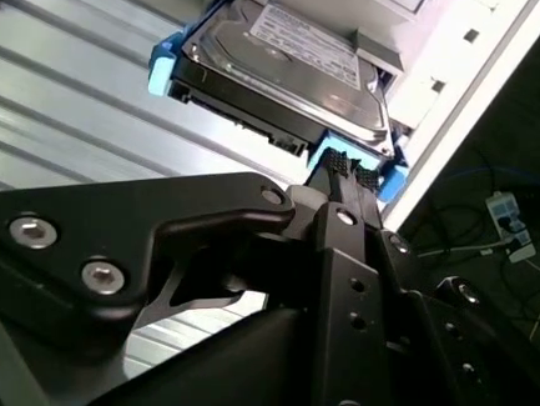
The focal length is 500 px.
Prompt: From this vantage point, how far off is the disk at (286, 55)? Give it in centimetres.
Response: 23.9 centimeters or so.

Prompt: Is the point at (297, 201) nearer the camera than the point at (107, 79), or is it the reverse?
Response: That would be the point at (297, 201).

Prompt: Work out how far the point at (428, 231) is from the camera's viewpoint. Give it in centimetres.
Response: It's about 138.6 centimeters away.

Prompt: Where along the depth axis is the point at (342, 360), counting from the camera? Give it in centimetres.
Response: 7.3 centimeters from the camera.

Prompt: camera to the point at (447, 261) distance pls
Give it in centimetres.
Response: That's 142.5 centimeters.

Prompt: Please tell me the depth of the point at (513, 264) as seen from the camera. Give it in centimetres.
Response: It's roughly 139.3 centimeters from the lens.

